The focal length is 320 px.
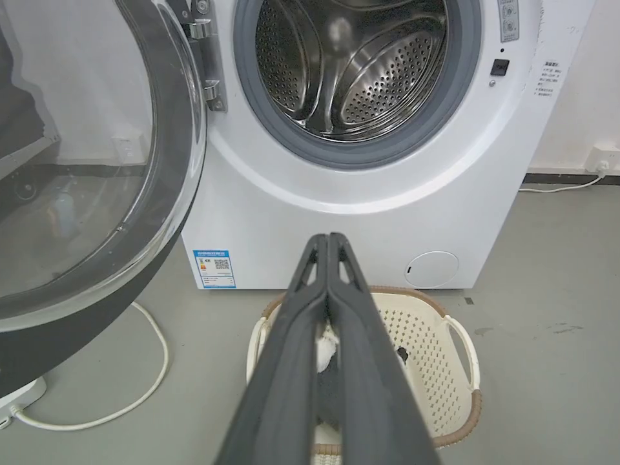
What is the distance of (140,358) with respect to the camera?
0.61 metres

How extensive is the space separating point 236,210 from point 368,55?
1.643 feet

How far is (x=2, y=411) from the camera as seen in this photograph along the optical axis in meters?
0.51

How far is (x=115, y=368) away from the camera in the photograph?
0.59 m

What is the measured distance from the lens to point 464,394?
406 millimetres

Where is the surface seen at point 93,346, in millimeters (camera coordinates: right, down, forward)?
(-412, 218, 630)

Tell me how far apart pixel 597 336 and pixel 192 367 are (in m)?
0.82

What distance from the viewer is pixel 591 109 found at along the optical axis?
3.070 feet

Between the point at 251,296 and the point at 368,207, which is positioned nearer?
the point at 368,207

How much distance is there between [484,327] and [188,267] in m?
0.69

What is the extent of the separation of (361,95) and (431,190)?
382mm

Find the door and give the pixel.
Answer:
(42, 168)

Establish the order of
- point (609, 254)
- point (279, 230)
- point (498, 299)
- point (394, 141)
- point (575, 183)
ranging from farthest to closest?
point (575, 183), point (609, 254), point (498, 299), point (279, 230), point (394, 141)

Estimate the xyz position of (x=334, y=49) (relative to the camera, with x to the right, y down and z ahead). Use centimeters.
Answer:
(5.6, -43.8, 73.6)

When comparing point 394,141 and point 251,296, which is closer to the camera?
point 394,141

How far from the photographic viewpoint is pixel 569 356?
581 mm

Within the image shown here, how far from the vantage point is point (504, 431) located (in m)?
0.49

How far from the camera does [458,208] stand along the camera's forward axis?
1.801ft
